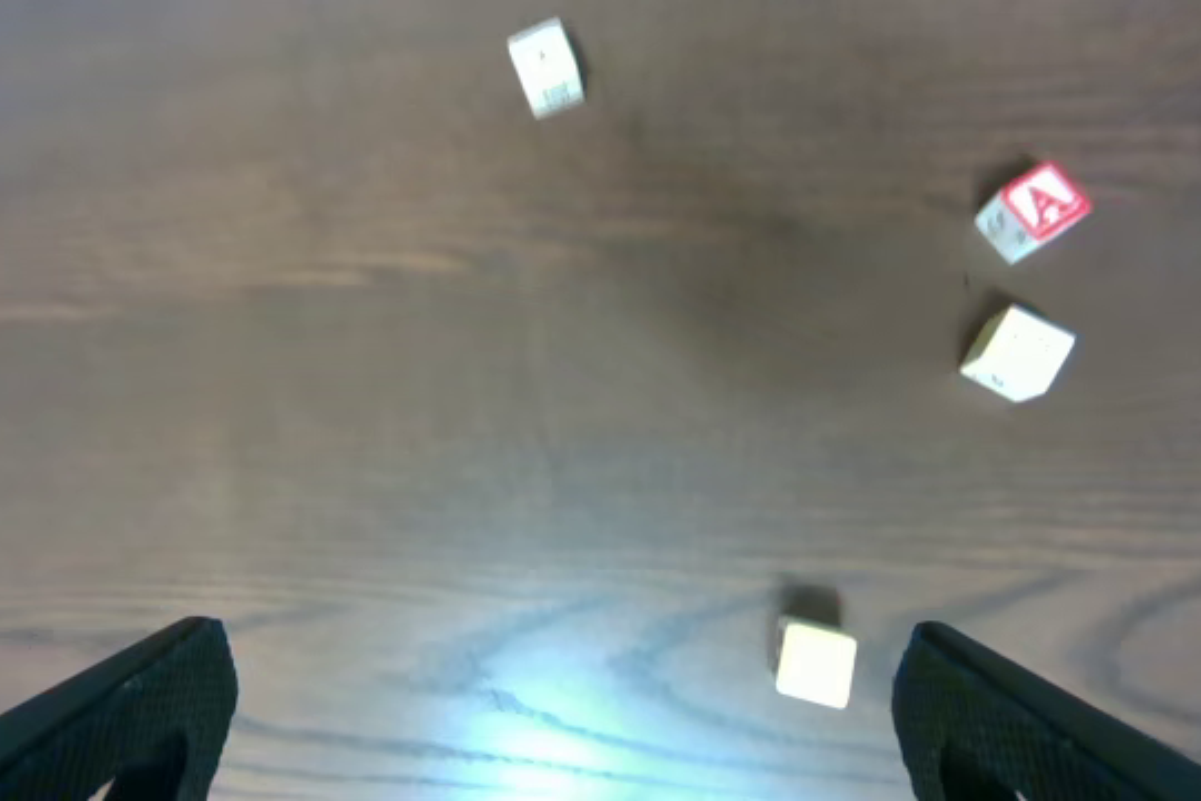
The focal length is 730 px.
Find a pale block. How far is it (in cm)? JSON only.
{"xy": [815, 653], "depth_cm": 31.9}
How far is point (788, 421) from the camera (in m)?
0.365
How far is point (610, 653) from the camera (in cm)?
36.2
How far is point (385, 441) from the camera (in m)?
0.399
